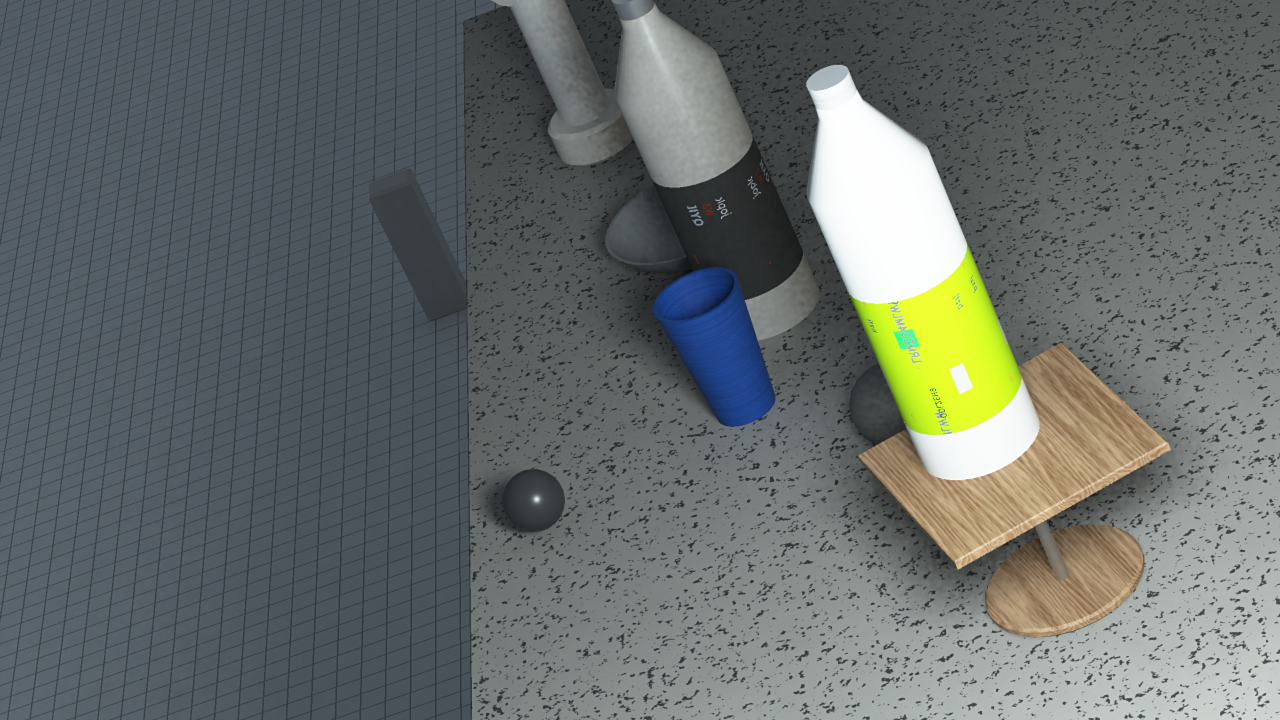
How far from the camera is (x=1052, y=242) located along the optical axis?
3.522 m

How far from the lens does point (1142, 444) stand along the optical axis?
3023 mm

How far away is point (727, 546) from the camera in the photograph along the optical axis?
3.345m

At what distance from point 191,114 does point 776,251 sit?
296.7 centimetres

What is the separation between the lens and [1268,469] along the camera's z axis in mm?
3162

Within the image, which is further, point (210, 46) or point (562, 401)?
point (210, 46)

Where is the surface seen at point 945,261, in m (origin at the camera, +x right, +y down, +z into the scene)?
(0.206, -0.067, 2.987)

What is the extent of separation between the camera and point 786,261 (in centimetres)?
354.7

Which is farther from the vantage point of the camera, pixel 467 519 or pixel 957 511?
pixel 467 519

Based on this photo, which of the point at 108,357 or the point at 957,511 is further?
the point at 108,357

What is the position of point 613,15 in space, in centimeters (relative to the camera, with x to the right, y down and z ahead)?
(-2.5, -32.3, 414.2)

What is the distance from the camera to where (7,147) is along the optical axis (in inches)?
257.49

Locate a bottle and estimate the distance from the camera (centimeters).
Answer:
(709, 166), 348.3 centimeters

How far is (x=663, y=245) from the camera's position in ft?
12.288

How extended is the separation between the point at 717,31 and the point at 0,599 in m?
1.779

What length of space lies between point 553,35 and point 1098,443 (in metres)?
0.970

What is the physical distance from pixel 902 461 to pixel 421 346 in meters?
2.515

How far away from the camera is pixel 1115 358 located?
10.999ft
